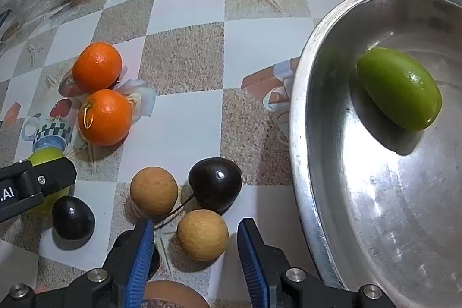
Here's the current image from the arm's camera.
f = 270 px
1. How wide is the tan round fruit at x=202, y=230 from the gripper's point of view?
Roughly 1 inch
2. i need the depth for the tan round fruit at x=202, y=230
Roughly 5 inches
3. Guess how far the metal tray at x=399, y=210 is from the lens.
Roughly 4 inches
